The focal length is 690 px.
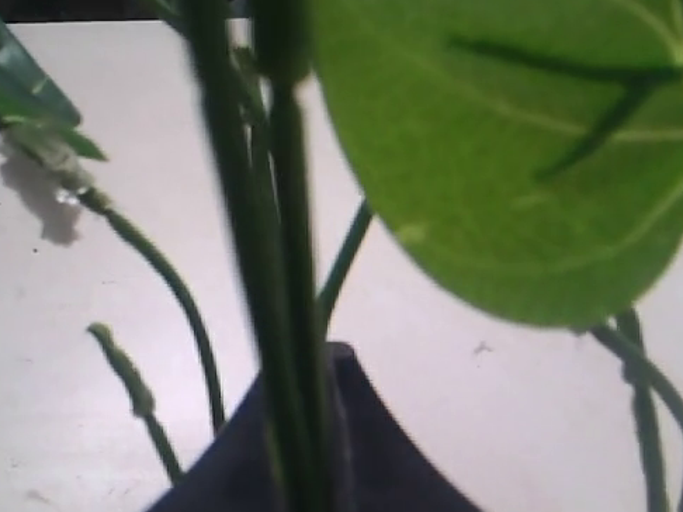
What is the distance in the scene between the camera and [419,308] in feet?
1.180

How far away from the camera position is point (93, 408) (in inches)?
11.13

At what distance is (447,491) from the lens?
0.256 ft

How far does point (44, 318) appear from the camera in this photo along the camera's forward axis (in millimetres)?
316

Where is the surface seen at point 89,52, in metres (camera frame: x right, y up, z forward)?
(-0.199, 0.160, 0.533)

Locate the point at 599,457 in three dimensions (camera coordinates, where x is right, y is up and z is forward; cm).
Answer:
(10.8, -8.4, 30.4)

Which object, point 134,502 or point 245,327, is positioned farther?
point 245,327

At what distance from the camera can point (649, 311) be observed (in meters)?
0.385

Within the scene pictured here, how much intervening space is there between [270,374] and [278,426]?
0.57 inches

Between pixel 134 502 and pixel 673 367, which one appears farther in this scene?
pixel 673 367

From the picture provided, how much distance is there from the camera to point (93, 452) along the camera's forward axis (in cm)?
26.8

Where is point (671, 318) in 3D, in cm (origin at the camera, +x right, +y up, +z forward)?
(17.6, -3.3, 38.4)

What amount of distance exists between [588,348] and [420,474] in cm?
29.8

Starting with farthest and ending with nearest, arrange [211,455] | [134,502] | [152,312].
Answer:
1. [152,312]
2. [134,502]
3. [211,455]

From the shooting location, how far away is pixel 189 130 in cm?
46.5

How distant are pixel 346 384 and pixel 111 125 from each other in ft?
1.312

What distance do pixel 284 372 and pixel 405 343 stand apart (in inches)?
9.38

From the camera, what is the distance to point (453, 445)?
11.74 inches

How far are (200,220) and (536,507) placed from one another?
0.733 feet

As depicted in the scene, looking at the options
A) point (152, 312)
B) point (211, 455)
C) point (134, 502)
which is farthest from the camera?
point (152, 312)

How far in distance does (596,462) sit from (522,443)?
3.1cm

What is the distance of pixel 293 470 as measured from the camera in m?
0.083

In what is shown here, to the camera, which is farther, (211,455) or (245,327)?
(245,327)
